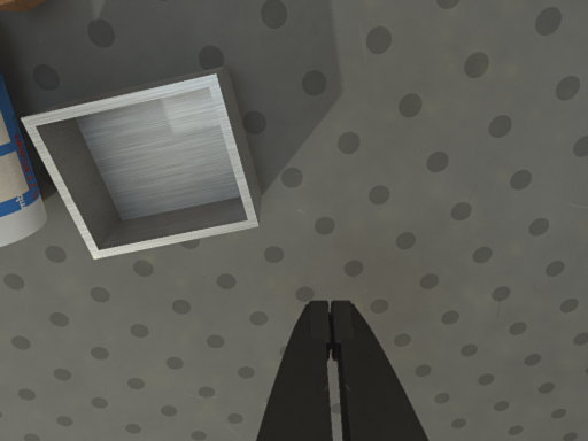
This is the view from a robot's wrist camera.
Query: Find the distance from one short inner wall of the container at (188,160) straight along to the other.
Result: 3.2 inches
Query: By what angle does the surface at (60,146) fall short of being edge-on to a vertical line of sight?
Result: 0 deg
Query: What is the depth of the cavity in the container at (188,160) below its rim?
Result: 1.4 inches
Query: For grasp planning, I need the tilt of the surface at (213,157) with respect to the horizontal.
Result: 0 deg
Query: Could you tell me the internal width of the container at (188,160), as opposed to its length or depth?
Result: 2.7 inches
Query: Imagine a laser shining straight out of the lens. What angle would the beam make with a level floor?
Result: 63 deg
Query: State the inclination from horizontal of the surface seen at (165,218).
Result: 90 deg
